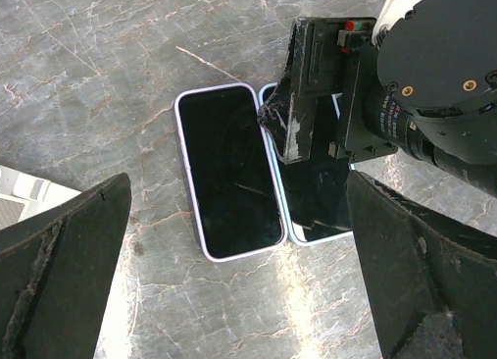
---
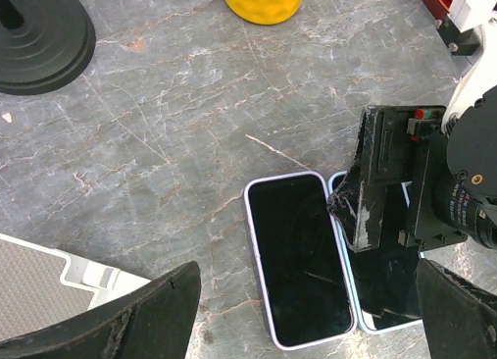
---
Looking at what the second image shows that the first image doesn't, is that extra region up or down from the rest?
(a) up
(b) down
a
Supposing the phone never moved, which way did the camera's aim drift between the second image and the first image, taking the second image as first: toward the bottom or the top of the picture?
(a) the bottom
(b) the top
a
